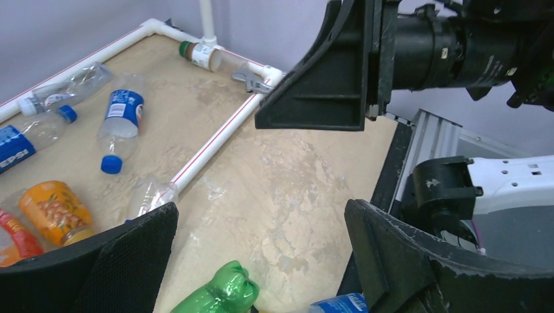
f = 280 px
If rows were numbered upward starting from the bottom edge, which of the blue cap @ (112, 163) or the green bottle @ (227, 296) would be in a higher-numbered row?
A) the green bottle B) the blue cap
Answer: B)
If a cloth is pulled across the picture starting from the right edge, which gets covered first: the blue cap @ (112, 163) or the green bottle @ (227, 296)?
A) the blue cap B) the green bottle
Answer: B)
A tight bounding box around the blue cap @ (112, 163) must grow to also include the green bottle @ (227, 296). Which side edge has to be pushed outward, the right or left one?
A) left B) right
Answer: B)
